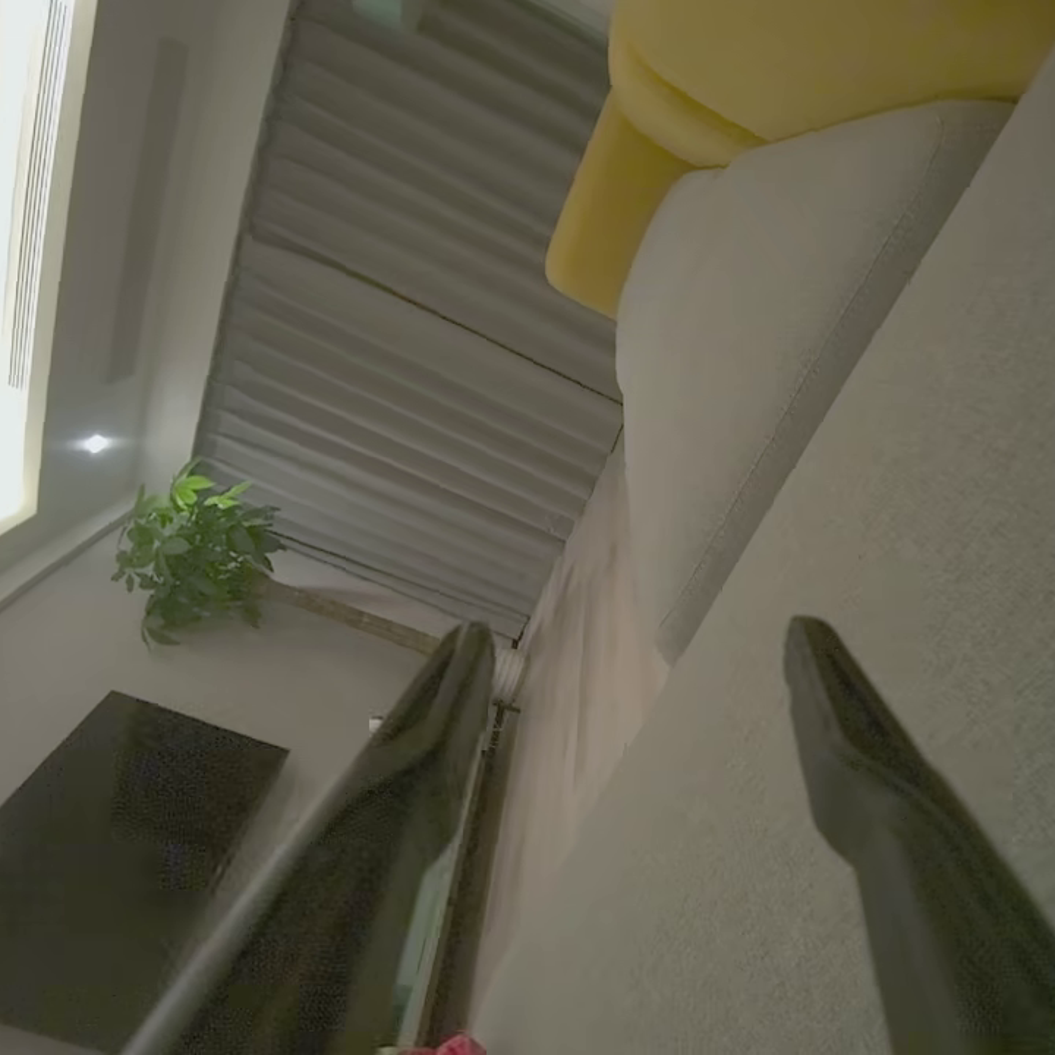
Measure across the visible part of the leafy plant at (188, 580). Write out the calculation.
Actual size ≈ 74.8 cm
Opposite edges: (169, 644), (216, 491)
Size in the image = √((216 - 169)² + (644 - 491)²) = 160 px
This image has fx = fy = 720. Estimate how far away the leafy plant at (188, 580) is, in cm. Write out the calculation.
Depth = focal length × actual size / size in the image = 720 × 74.8 / 160 = 336.6 cm
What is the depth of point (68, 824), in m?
2.32
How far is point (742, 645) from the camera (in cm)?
38.2
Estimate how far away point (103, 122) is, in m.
2.71
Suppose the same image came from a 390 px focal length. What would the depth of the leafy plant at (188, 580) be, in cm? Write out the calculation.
Depth = focal length × actual size / size in the image = 390 × 74.8 / 160 = 182.3 cm
